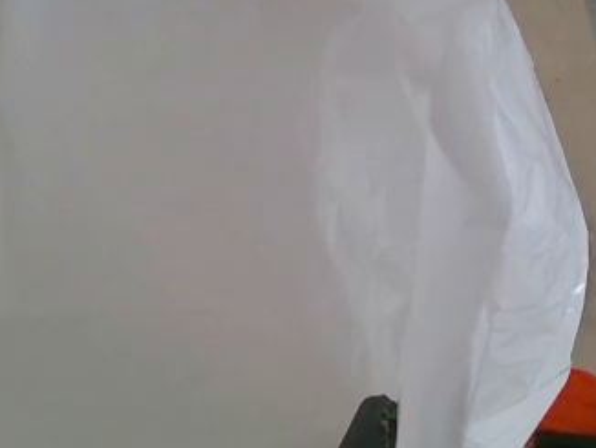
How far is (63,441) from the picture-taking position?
0.300m

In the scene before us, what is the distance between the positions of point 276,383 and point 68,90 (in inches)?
6.78

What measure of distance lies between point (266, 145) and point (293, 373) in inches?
4.83

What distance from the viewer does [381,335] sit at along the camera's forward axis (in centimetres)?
40.1

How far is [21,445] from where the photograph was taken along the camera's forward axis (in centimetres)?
29.0

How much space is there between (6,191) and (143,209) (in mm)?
61

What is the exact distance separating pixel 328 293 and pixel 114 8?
0.603 feet

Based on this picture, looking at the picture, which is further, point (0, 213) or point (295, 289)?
point (295, 289)

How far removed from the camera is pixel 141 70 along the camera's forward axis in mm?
354

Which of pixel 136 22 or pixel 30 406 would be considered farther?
pixel 136 22

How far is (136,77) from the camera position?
351 millimetres

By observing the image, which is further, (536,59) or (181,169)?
(536,59)

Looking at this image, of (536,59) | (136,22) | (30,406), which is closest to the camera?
(30,406)

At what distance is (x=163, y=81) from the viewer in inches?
14.24

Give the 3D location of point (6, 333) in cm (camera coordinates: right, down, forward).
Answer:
(-11.1, 4.2, 29.3)

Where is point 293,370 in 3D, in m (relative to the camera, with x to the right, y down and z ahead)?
(-0.001, 0.075, 0.377)

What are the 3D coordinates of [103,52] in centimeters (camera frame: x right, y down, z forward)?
(-9.0, -8.0, 34.1)

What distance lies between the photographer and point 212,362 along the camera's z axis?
35.0 centimetres

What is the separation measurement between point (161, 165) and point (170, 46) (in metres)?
0.064

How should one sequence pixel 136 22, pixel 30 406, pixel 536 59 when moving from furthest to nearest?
pixel 536 59 > pixel 136 22 > pixel 30 406

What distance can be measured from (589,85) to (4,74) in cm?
59.2

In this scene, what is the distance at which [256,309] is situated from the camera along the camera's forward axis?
371mm

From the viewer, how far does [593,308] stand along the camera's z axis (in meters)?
0.628
